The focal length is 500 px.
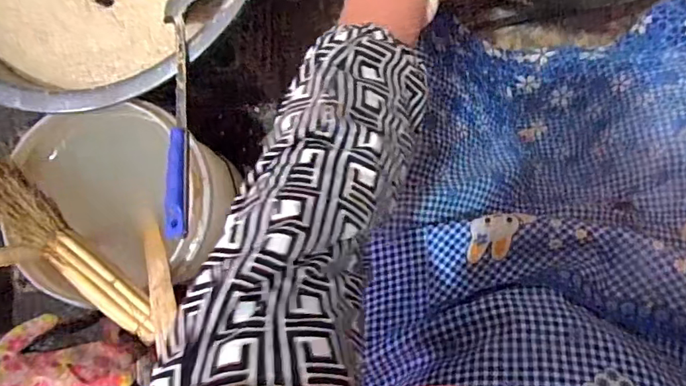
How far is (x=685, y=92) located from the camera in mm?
439

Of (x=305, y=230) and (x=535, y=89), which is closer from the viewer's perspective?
(x=305, y=230)

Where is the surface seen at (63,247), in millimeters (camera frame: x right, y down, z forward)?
(-309, 62, 567)

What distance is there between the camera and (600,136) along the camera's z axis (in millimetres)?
474

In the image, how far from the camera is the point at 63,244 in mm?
569

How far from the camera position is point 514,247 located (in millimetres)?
392

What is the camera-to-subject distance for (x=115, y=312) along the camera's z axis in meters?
0.56

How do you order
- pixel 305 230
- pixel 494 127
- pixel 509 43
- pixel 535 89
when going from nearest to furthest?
pixel 305 230, pixel 494 127, pixel 535 89, pixel 509 43

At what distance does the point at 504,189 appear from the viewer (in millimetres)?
456

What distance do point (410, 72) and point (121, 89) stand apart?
42.2cm

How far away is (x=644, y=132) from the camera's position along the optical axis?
0.44m

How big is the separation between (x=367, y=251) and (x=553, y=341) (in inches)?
6.06

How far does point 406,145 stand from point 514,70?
1.115 feet

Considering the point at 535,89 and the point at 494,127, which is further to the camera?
the point at 535,89

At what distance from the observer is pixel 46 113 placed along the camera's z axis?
63.3 centimetres

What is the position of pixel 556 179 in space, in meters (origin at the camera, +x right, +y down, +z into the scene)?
(0.208, -0.013, 0.477)

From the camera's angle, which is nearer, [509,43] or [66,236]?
[66,236]

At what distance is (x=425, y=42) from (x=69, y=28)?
510 millimetres

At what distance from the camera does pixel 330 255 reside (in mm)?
253

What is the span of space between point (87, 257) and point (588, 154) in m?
0.54

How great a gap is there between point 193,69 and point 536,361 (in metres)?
0.59

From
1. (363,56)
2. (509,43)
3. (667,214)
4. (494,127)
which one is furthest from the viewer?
(509,43)

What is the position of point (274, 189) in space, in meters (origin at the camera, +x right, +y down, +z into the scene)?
(-0.035, -0.002, 0.260)
